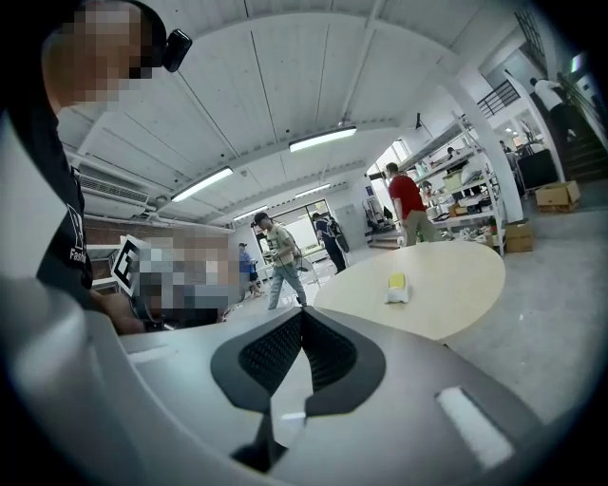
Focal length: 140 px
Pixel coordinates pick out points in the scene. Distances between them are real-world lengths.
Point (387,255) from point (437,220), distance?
6.6 ft
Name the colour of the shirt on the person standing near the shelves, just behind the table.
The shirt is red.
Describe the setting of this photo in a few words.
An indoor workshop or lab space.
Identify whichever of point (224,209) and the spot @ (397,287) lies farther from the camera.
Point (224,209)
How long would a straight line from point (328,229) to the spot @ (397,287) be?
9.4 ft
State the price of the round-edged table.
Can't tell from the photo.
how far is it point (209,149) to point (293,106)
4.6 ft
